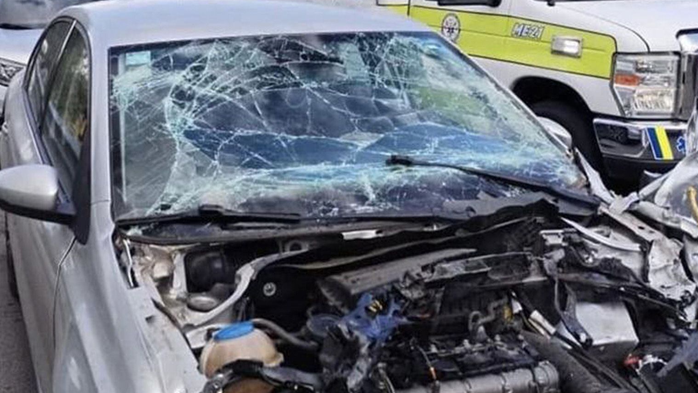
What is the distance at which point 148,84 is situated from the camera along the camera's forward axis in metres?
3.42

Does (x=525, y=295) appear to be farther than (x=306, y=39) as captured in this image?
No

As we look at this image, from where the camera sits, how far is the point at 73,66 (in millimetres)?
3877

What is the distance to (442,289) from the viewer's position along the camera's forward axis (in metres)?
2.69

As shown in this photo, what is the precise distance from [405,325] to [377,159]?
34.1 inches

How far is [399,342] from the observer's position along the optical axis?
2.58 m

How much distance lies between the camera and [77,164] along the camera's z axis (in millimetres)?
3228

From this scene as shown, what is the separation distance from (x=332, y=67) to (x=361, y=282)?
1228mm

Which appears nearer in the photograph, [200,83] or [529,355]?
[529,355]

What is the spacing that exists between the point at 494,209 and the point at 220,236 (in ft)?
2.86

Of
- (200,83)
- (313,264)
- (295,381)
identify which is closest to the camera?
(295,381)

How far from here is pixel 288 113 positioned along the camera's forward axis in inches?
136

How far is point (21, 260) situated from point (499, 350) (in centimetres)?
223

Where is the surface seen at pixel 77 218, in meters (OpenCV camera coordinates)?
(-0.86, 0.07, 2.95)

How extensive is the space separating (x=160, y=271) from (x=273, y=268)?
330 millimetres

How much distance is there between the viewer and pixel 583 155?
6.09 m

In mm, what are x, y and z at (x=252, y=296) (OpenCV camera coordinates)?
(-282, 293, 2762)

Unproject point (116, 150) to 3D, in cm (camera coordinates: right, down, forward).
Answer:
(-77, -15, 310)

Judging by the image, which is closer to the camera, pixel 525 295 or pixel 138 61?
pixel 525 295

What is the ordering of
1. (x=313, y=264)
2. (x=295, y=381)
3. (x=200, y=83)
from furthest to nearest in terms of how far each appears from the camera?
(x=200, y=83) → (x=313, y=264) → (x=295, y=381)

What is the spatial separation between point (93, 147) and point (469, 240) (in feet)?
4.15

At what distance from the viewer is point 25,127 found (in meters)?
4.39

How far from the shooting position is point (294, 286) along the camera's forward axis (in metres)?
2.85
